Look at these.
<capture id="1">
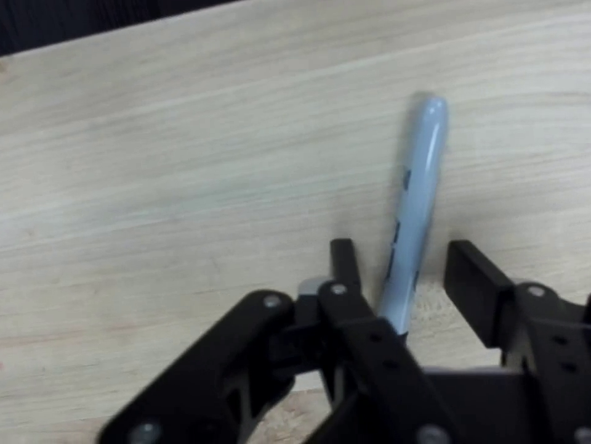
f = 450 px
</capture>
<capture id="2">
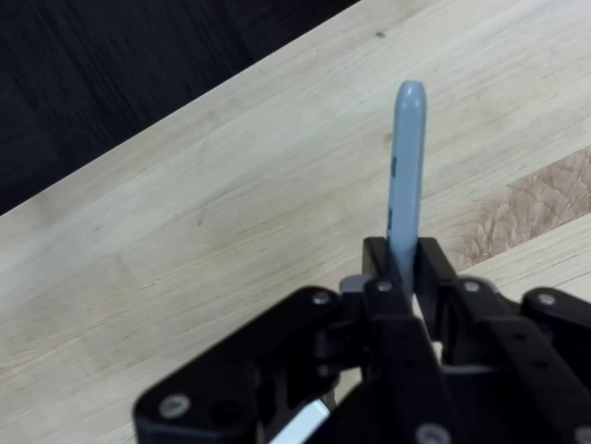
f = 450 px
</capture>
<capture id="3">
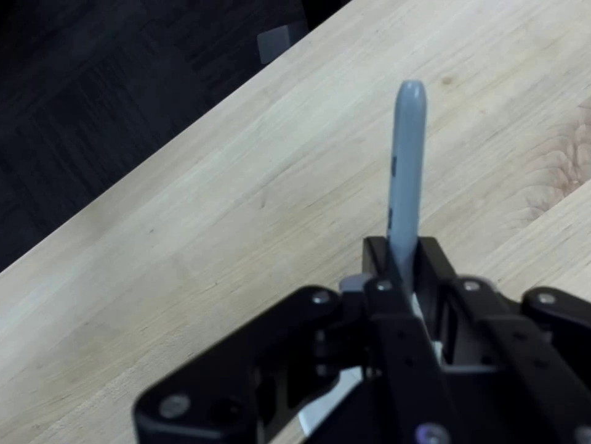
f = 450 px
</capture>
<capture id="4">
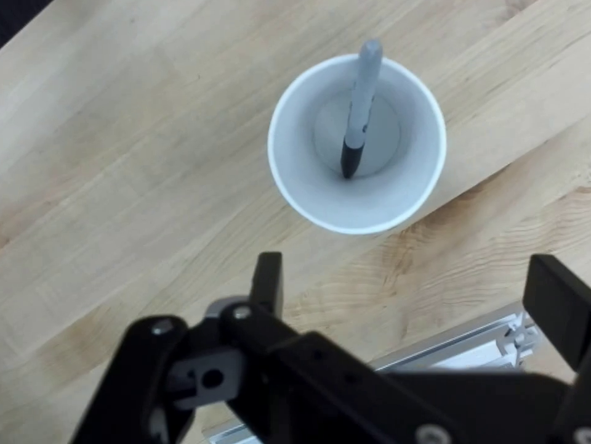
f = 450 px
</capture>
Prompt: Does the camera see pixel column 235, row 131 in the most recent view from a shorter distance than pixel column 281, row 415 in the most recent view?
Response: no

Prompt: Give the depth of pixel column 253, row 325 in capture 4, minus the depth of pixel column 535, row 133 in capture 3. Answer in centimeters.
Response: -17.9 cm

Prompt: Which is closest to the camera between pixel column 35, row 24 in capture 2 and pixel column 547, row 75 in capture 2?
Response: pixel column 547, row 75 in capture 2

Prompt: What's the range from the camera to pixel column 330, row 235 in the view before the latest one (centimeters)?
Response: about 30.3 cm

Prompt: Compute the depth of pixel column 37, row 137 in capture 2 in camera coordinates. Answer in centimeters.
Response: about 127.5 cm

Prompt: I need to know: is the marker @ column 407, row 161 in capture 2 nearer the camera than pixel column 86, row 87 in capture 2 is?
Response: yes

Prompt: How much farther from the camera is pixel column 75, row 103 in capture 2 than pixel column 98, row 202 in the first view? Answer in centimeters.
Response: 106.9 cm

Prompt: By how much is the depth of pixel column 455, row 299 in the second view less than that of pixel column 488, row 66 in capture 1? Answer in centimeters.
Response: 2.1 cm

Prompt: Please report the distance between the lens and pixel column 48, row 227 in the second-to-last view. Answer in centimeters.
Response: about 126.5 cm

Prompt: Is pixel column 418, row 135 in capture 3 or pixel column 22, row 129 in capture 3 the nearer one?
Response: pixel column 418, row 135 in capture 3

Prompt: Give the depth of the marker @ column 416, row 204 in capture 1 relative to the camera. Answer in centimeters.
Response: about 15.3 cm

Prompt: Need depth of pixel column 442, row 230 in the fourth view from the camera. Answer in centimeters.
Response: about 33.4 cm

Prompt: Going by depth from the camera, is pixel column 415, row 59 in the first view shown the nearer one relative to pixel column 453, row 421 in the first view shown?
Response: no

